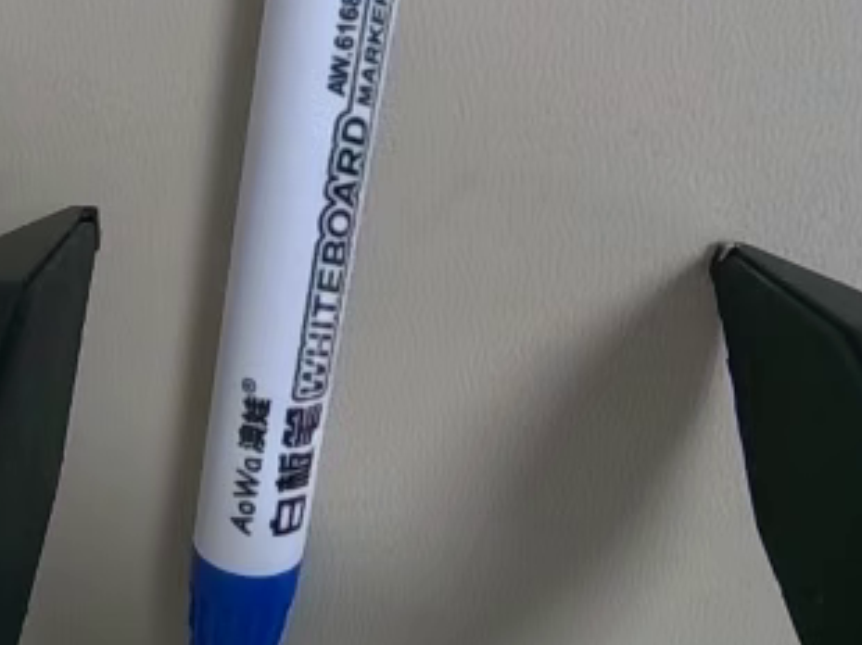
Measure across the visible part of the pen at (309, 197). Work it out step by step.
Actual size ≈ 1.4 cm
Edges: (239, 188), (360, 205)
Apparent size = √((360 - 239)² + (205 - 188)²) = 122 px
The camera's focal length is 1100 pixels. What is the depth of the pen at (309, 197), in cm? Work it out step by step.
Distance = focal length × actual size / apparent size = 1100 × 1.4 / 122 = 12.6 cm
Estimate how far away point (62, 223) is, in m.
0.121
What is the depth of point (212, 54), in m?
0.129
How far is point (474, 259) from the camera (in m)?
0.132
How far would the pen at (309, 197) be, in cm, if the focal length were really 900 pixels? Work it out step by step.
Distance = focal length × actual size / apparent size = 900 × 1.4 / 122 = 10.3 cm
